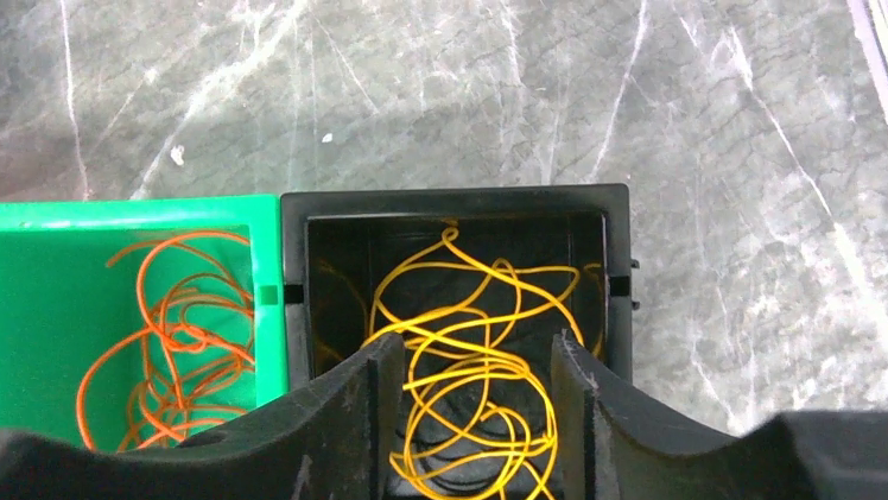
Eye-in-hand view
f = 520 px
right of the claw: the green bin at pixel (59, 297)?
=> no
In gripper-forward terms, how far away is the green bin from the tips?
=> 0.048 m
